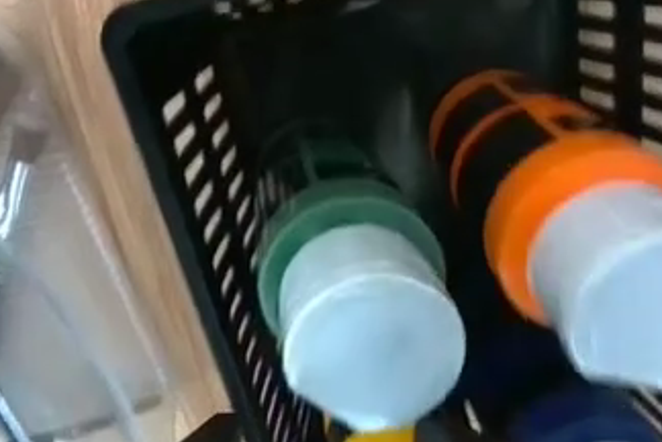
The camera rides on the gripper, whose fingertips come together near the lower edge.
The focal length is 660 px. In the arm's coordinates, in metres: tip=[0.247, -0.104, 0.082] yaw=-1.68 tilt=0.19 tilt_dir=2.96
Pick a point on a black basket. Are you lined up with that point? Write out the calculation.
Black basket: pixel (231, 50)
Spot straight below the gripper: (311, 216)
Gap right in the image ≈ -0.021 m
Gap up in the image ≈ 0.047 m
Image right, in the arm's axes = (cos(yaw), sin(yaw)) = (cos(-1.68), sin(-1.68)) = (-0.109, -0.994)
Image up, in the arm's axes = (-sin(yaw), cos(yaw)) = (0.994, -0.109)
Move = gap right × image right + gap up × image up = -0.021 × (-0.109, -0.994) + 0.047 × (0.994, -0.109) = (0.049, 0.016) m
Goal = tip + move = (0.247, -0.104) + (0.049, 0.016) = (0.296, -0.088) m
Distance to move = √(0.049² + 0.016²) = 0.052 m
Lined up (within 0.02 m)? 0.052 ≥ 0.02, so no
